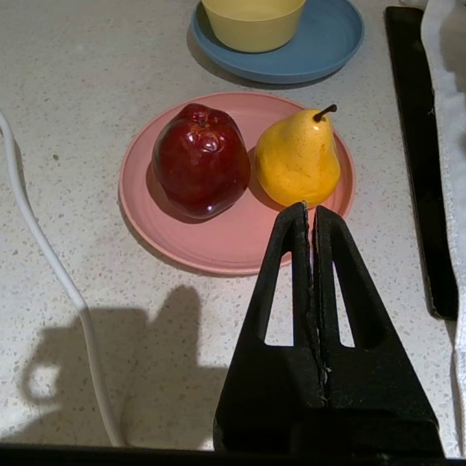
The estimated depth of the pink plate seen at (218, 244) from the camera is 0.335m.
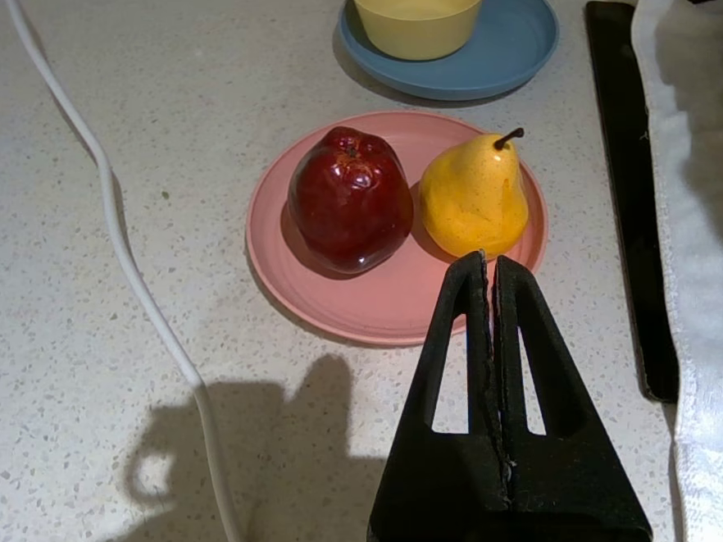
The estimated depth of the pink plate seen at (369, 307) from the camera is 0.332m.
